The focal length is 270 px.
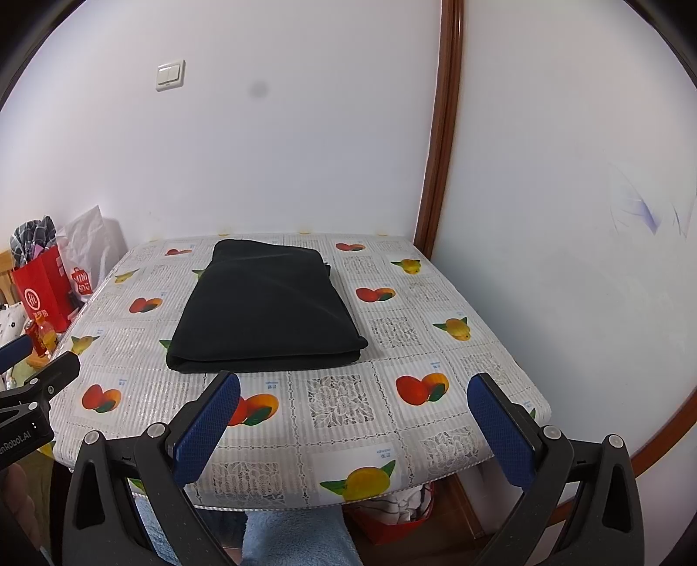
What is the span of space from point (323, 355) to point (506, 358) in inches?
12.60

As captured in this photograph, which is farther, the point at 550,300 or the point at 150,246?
the point at 150,246

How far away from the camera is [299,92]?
554 millimetres

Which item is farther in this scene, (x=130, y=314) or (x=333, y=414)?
(x=130, y=314)

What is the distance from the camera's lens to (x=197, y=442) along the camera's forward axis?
68 millimetres

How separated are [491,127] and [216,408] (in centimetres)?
72.8

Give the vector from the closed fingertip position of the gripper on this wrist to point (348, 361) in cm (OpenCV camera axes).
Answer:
(-1.0, 5.4, 24.3)

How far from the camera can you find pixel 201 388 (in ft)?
0.999

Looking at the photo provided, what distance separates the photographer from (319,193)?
72.8 cm

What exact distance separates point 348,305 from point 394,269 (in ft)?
0.657

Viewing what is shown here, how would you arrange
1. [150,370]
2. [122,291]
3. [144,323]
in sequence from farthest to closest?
[122,291]
[144,323]
[150,370]

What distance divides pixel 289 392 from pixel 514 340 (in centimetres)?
48.6

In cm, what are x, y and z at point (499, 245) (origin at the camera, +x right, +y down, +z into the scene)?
(33.7, -11.9, 55.7)

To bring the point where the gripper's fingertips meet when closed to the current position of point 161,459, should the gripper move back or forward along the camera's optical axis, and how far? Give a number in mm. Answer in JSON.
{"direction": "back", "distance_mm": 79}

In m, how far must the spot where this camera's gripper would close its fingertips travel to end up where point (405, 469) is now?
0.206

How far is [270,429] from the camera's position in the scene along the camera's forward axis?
27.5 centimetres

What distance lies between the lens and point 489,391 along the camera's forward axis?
8.9 centimetres

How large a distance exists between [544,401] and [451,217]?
1.830ft

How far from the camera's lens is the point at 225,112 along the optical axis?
0.536 metres

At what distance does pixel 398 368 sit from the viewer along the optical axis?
0.383 meters

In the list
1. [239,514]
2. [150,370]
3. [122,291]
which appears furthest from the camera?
[122,291]

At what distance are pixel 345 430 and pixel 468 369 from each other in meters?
0.221

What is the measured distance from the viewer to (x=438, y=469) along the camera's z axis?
258 mm

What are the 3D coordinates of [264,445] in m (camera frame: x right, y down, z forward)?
(-0.100, 0.165, 0.256)

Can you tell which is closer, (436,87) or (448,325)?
(448,325)

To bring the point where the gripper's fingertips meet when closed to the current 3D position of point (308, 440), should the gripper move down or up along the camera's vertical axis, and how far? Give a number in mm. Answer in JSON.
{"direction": "down", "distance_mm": 126}

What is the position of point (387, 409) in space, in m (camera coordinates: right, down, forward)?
(0.041, 0.143, 0.321)
